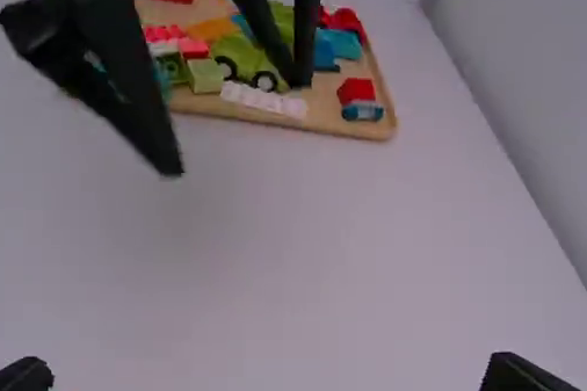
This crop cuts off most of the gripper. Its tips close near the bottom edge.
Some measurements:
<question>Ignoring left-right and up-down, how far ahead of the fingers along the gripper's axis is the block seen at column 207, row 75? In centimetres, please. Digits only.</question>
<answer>42.6</answer>
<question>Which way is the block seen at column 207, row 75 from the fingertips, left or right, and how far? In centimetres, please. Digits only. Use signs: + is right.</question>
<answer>-6.5</answer>
